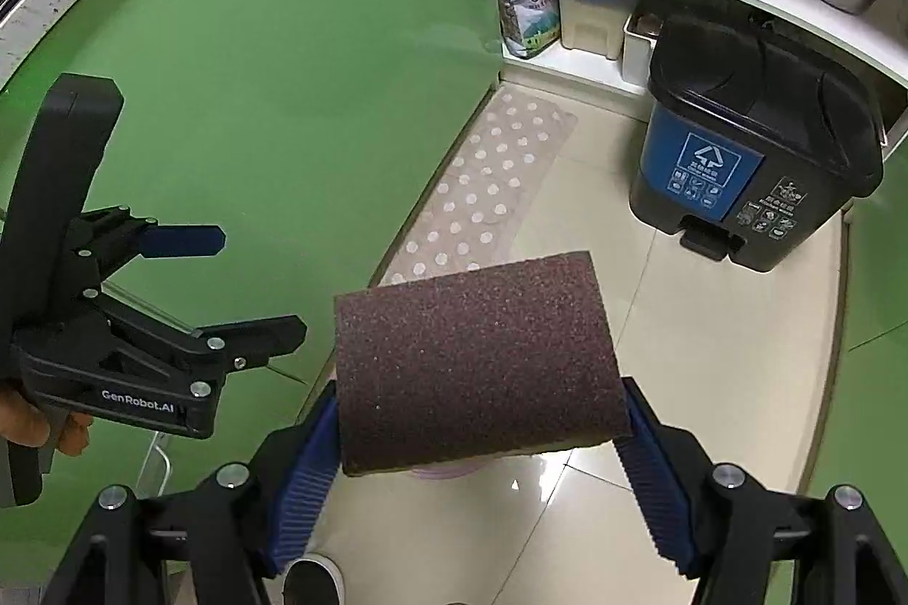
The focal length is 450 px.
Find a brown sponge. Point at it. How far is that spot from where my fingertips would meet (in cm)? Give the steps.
Where the fingertips would meet: pixel (482, 397), depth ~ 12.9 cm
Brown sponge: pixel (499, 360), depth ~ 10.4 cm
Forward = object depth - fingertip depth = 10.4 - 12.9 = -2.5 cm
Right of the fingertips ~ 0.4 cm
Down from the fingertips ~ -1.6 cm
Total distance = sqrt(forward**2 + right**2 + down**2) = sqrt((-2.5)**2 + 0.4**2 + (-1.6)**2) = 3.0 cm
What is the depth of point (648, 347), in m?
0.774
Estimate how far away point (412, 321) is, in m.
0.110
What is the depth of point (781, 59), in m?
0.548
